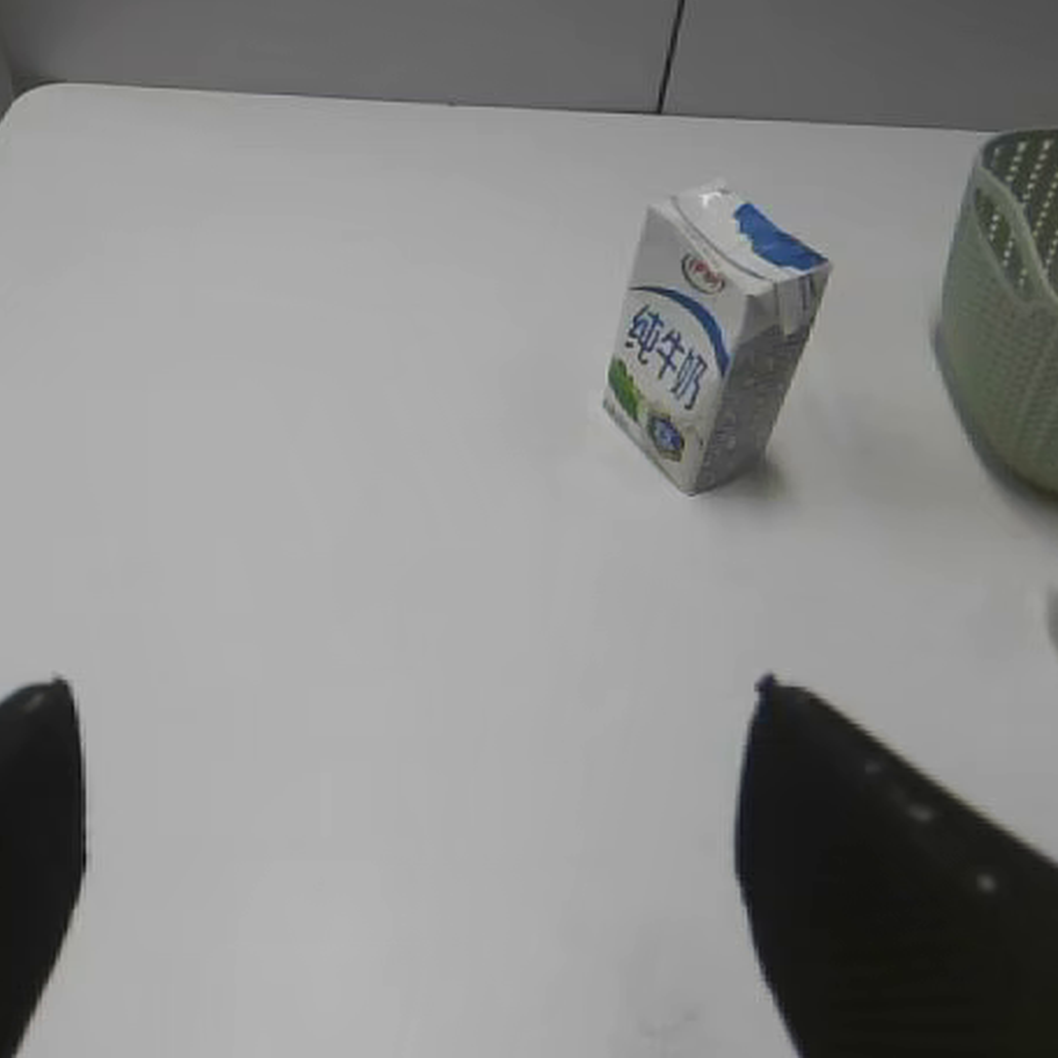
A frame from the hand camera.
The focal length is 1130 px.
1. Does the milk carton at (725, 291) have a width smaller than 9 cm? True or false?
True
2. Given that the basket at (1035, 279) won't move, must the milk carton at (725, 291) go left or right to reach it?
right
